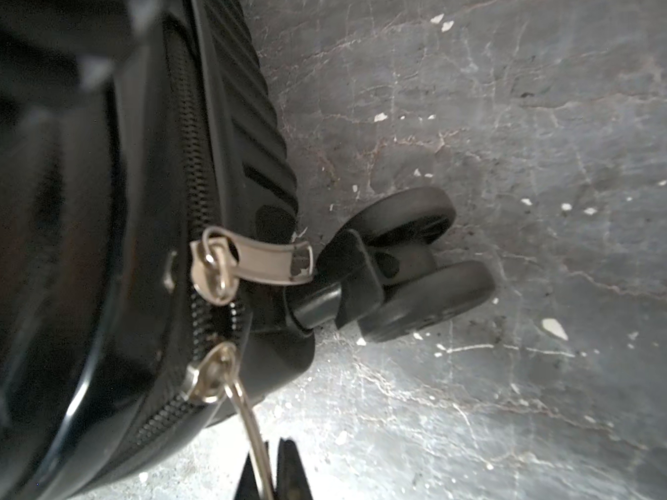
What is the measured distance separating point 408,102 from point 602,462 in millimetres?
164

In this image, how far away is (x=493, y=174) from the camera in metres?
0.167

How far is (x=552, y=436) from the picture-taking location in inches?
5.53

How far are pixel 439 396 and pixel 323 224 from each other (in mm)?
97

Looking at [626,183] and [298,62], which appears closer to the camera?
[626,183]

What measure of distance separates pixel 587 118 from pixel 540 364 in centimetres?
9.7

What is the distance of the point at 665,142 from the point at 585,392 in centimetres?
9.3

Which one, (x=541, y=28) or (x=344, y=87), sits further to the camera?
(x=344, y=87)

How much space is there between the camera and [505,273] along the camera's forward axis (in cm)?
15.7

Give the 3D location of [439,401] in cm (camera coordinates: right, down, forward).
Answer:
(4.5, 6.3, 15.4)

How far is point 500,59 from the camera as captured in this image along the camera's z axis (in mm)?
176

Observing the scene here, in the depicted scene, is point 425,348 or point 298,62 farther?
point 298,62

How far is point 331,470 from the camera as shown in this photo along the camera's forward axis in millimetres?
161

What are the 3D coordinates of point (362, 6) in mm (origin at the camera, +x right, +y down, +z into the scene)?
(15, -134, 209)

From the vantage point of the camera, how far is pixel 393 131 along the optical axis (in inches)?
7.34

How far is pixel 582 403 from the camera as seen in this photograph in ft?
0.459

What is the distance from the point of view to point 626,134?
0.506 ft
